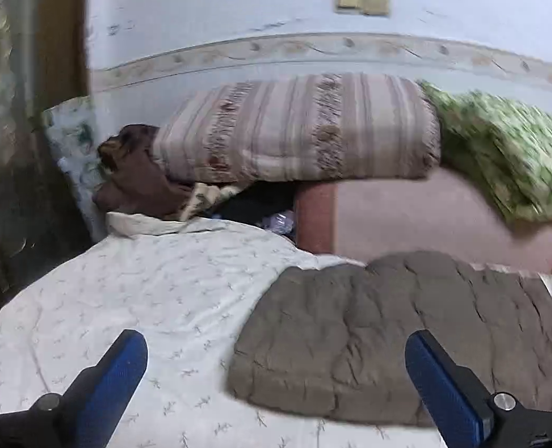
**Question:** Find the distance between the surface at 215,97 and the camera.
**Answer:** 35.7 inches

**Question:** Find the distance between the surface at 276,438 and the camera.
**Answer:** 12.9 inches

**Question:** Find the distance between the surface at 27,366 and the camera.
**Answer:** 14.6 inches

**Question:** Find the distance between the surface at 44,28 and the camera.
**Answer:** 31.5 inches

**Question:** Find the distance between the surface at 106,345 and the camera.
**Answer:** 17.9 inches

